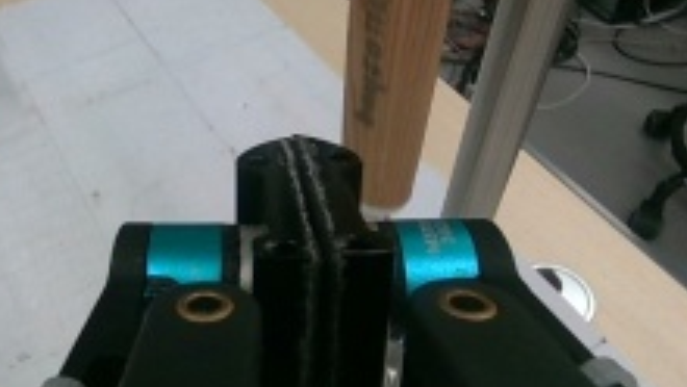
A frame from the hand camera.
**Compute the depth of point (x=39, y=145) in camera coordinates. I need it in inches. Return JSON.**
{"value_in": 22.0}

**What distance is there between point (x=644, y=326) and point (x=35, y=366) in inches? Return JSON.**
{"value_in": 16.5}

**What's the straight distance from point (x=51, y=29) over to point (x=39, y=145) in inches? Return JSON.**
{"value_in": 6.6}

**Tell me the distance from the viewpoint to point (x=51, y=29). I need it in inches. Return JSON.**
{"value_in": 26.0}

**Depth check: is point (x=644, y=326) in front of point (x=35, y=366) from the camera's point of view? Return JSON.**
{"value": false}

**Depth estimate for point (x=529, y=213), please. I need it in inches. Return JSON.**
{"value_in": 22.2}

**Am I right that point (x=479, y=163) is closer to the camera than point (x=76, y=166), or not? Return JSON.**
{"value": true}

